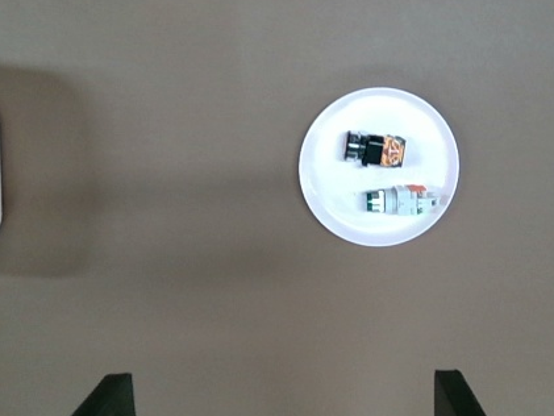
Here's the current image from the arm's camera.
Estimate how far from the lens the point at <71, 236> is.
65.4 centimetres
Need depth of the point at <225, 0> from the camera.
57.7 centimetres
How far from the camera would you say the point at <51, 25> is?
60.2 centimetres
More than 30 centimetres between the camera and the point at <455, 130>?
Yes
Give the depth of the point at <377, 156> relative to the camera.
58.2 centimetres
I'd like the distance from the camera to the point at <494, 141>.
58.0 centimetres
